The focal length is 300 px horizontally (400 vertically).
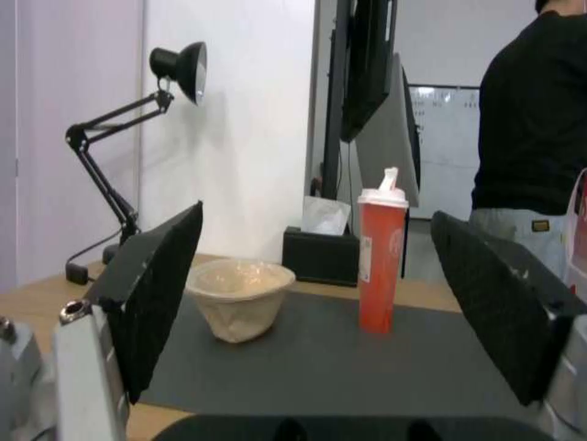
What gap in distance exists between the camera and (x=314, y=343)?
0.470m

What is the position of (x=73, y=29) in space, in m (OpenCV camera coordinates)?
(-0.673, -0.443, 0.909)

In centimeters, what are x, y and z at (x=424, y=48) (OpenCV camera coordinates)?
(120.5, -118.6, 269.2)

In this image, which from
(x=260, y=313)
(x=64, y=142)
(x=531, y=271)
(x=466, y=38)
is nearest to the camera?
(x=531, y=271)

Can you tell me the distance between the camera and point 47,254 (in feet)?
3.115

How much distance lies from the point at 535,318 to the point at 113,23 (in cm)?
113.8

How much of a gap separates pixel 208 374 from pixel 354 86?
849 mm

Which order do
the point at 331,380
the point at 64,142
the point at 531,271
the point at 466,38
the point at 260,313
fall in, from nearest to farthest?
1. the point at 531,271
2. the point at 331,380
3. the point at 260,313
4. the point at 64,142
5. the point at 466,38

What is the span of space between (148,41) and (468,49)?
2.774m

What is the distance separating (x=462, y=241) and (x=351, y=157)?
2833 millimetres

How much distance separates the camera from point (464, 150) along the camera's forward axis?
267.4 cm

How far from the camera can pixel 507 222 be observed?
42.76 inches

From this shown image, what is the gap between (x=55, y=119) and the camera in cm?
92.5

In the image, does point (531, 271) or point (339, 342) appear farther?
point (339, 342)

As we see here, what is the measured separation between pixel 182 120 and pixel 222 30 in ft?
0.797

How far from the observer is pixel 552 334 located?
79mm

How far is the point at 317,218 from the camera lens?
0.795 metres

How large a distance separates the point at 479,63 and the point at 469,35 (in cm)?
20.7

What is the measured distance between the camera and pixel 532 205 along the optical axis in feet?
3.412

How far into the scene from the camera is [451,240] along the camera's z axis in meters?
0.120

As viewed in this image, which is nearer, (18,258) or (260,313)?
(260,313)

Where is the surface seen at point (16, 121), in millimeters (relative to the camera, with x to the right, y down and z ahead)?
(-857, -234, 920)

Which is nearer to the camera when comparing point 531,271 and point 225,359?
point 531,271
